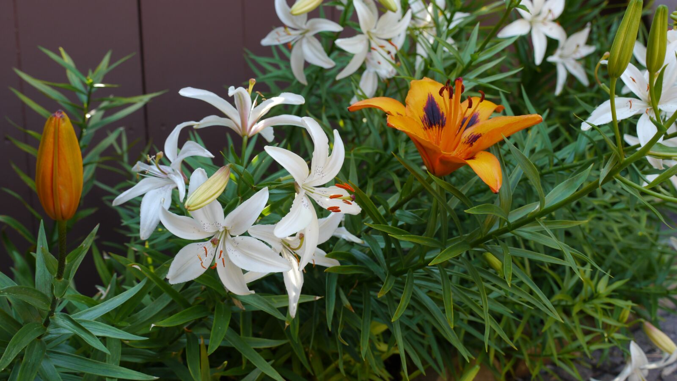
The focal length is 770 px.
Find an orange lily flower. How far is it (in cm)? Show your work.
Pixel: (451, 127)
Opposite edges: (356, 102), (496, 143)
Size in pixels = sqrt((496 - 356)^2 + (143 - 102)^2) = 146 px
True size ≈ 13.2 cm
Distance = focal length * true size / size in pixels = 770 * 13.2 / 146 = 69.6 cm
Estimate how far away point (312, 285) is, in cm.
88.8
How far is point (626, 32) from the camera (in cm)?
61.1
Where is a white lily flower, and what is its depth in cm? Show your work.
Pixel: (313, 187)
Opposite edges: (302, 268), (317, 122)
Size in pixels = sqrt((317 - 302)^2 + (268 - 122)^2) = 147 px
True size ≈ 12.8 cm
Distance = focal length * true size / size in pixels = 770 * 12.8 / 147 = 67.0 cm
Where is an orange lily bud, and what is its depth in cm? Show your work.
Pixel: (59, 168)
Opposite edges: (58, 111), (59, 219)
Size in pixels = sqrt((59 - 58)^2 + (219 - 111)^2) = 108 px
True size ≈ 8.0 cm
Distance = focal length * true size / size in pixels = 770 * 8.0 / 108 = 57.0 cm
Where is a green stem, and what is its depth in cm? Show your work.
Pixel: (59, 267)
Opposite edges: (47, 325), (64, 221)
Size in pixels = sqrt((64 - 47)^2 + (325 - 221)^2) = 105 px
True size ≈ 8.4 cm
Distance = focal length * true size / size in pixels = 770 * 8.4 / 105 = 61.6 cm
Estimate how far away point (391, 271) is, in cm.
78.8
